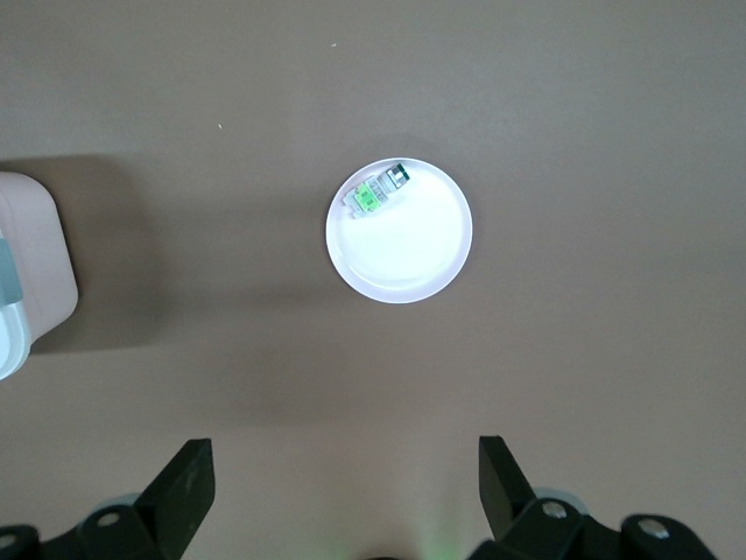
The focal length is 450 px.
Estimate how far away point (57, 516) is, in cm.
69.6
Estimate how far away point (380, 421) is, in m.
0.658
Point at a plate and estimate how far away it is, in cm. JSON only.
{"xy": [408, 251], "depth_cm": 58.8}
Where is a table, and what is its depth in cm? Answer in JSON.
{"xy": [344, 450], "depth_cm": 67.0}
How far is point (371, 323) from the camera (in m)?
0.617
